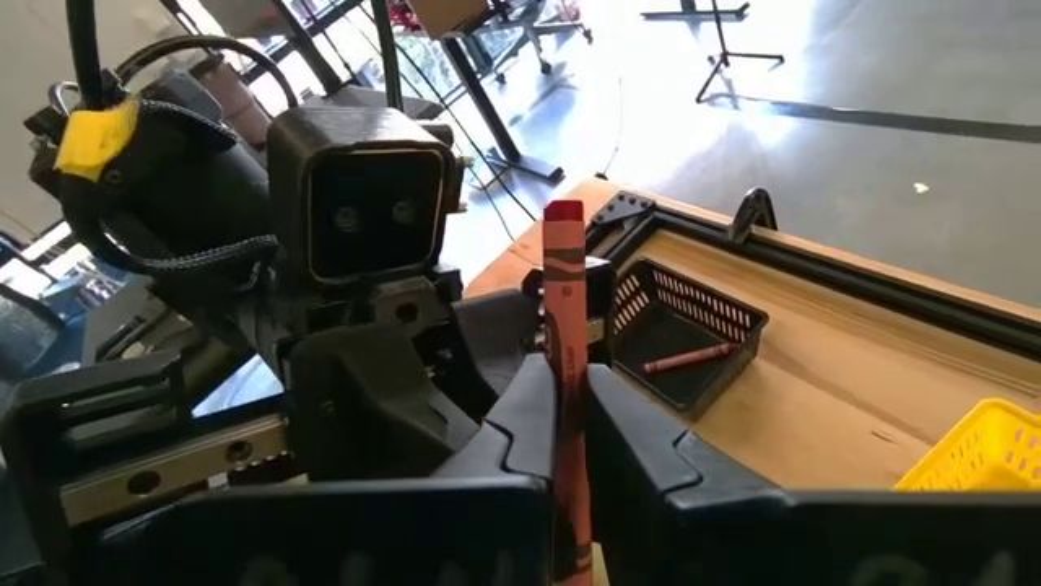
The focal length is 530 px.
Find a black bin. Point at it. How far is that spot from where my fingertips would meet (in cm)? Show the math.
Where the fingertips would meet: pixel (580, 383), depth ≈ 10.9 cm
Black bin: pixel (700, 300), depth ≈ 49.8 cm
Ahead = object depth − fingertip depth = 49.8 − 10.9 = 38.9 cm
Right of the fingertips ≈ 15.1 cm
Down from the fingertips ≈ -1.2 cm
Straight-line distance = √(ahead² + right² + down²) = √(38.9² + 15.1² + (-1.2)²) = 41.7 cm
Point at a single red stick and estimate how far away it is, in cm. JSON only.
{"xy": [687, 357], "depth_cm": 49.5}
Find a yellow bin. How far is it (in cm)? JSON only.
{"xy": [976, 448], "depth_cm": 32.8}
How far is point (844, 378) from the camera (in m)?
0.426
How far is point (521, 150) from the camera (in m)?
2.839
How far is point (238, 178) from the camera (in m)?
0.198
